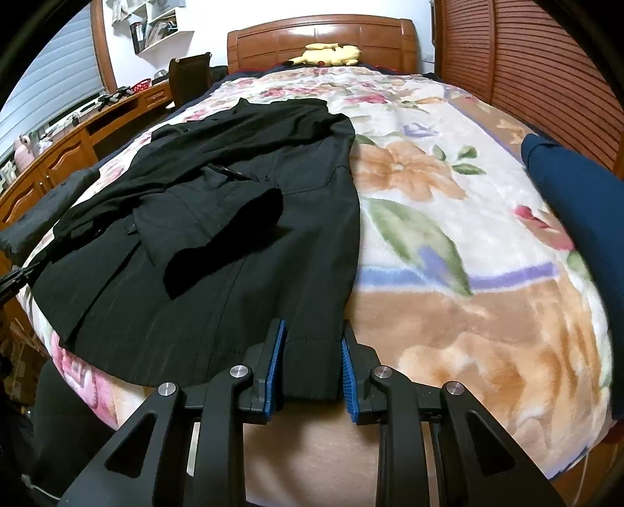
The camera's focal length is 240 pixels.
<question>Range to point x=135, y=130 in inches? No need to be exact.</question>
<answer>44 inches.</answer>
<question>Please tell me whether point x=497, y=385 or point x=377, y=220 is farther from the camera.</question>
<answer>Point x=377, y=220.</answer>
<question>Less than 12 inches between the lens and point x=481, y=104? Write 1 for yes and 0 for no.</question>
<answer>0</answer>
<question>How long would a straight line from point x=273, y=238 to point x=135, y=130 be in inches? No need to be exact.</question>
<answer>68 inches.</answer>
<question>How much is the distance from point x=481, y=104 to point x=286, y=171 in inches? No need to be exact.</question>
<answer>22 inches.</answer>
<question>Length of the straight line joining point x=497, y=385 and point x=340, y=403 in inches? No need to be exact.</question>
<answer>3 inches.</answer>
